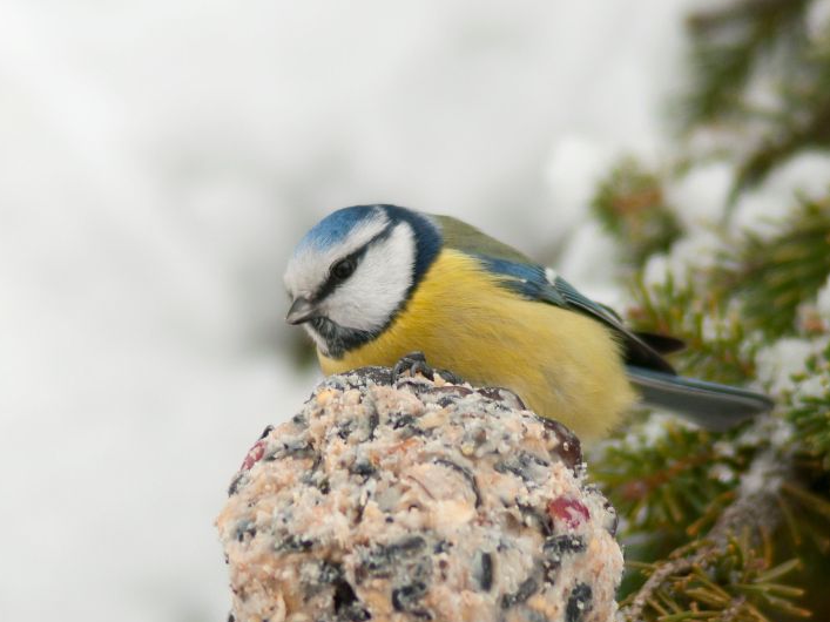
**I'm curious how long the blue tit bird is. I need it in millimetres.**
103 mm.

